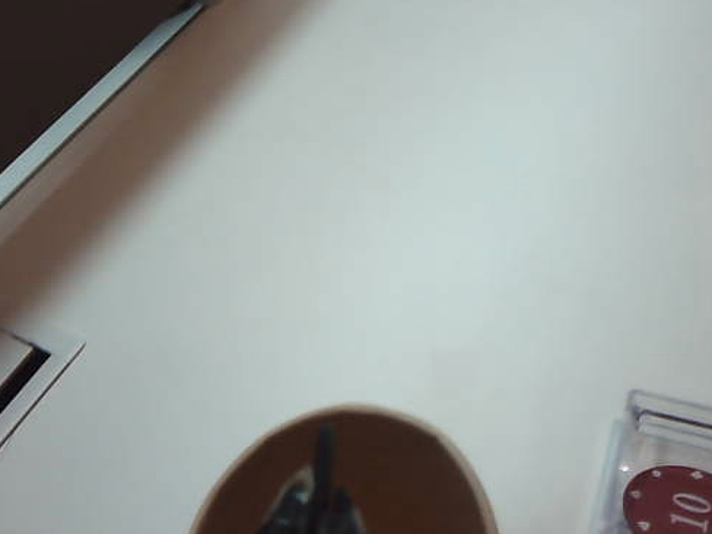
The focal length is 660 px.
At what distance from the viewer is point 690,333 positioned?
251mm

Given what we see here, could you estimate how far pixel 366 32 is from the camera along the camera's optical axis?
0.46 meters

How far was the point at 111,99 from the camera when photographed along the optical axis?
1.646 ft

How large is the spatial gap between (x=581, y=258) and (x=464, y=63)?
0.559 feet

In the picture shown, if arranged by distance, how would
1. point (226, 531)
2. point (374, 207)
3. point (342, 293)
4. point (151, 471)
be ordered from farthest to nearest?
point (374, 207), point (342, 293), point (151, 471), point (226, 531)

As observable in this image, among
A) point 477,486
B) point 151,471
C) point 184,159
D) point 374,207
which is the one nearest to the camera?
point 477,486

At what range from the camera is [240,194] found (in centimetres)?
38.5

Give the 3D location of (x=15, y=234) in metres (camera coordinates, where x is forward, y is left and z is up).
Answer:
(0.425, 0.214, 0.021)

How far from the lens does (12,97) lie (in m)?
0.43

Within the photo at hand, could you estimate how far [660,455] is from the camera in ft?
0.74

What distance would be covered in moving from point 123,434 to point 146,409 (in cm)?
1.4

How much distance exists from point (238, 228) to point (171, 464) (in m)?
0.13

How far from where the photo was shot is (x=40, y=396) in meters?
0.33

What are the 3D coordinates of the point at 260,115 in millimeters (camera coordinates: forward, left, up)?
(430, 62, 98)

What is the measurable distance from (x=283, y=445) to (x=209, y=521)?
24 millimetres

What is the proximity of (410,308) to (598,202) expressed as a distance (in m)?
0.10

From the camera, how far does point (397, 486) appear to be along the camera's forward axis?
0.18 metres

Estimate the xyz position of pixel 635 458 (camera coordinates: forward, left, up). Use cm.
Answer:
(22.8, -9.7, -6.6)

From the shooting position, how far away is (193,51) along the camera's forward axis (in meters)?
0.51

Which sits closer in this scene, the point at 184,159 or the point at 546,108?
the point at 546,108

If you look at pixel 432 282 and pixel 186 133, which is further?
pixel 186 133

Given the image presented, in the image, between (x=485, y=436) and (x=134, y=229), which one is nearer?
(x=485, y=436)

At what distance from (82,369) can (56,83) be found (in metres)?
0.22
